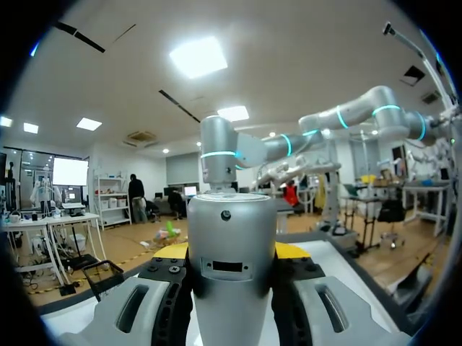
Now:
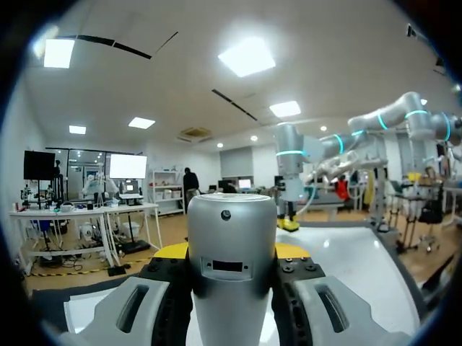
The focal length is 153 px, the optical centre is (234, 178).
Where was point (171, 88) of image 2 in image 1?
[119, 87]
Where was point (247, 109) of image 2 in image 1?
[193, 113]
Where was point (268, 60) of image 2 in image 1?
[221, 61]
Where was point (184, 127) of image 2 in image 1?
[130, 130]
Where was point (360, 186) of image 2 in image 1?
[310, 190]
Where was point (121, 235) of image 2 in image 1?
[68, 249]
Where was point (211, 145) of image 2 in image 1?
[157, 151]
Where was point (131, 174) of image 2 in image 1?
[72, 180]
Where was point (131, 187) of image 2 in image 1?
[73, 196]
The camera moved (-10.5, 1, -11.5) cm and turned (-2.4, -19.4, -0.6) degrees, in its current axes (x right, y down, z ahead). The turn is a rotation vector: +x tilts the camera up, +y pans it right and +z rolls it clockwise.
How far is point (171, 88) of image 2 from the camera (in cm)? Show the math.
Same point in image 1: (119, 87)
Lens distortion: too large to triangulate
Depth ≈ 213.7 cm
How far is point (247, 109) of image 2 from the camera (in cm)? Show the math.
Same point in image 1: (193, 113)
Lens distortion: too large to triangulate
Depth ≈ 316.2 cm
